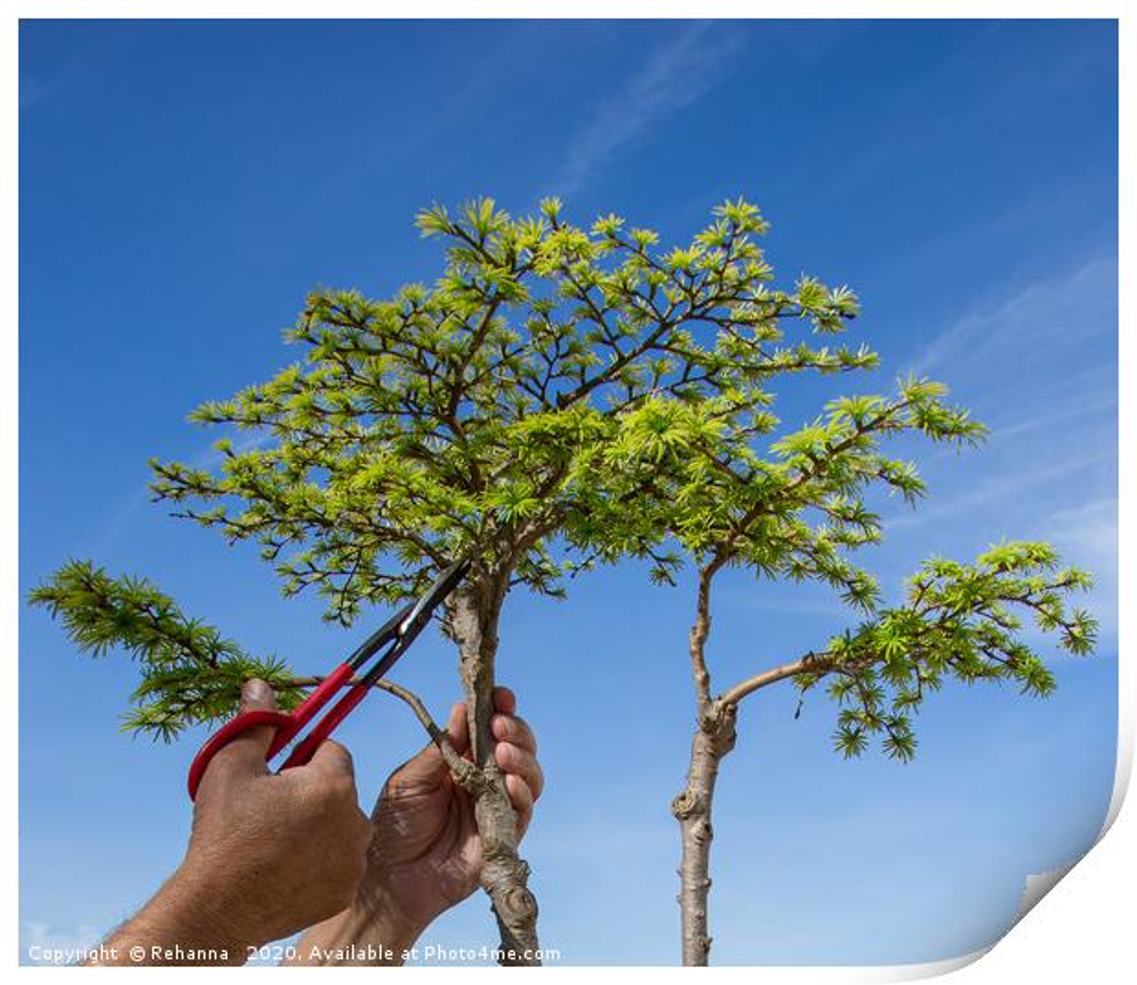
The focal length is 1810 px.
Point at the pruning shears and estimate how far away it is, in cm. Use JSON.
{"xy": [332, 685], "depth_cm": 94.8}
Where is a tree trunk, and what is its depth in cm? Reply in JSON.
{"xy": [494, 795], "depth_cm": 103.6}
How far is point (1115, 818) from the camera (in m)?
0.96
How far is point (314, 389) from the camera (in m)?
1.12
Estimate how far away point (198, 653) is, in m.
1.11
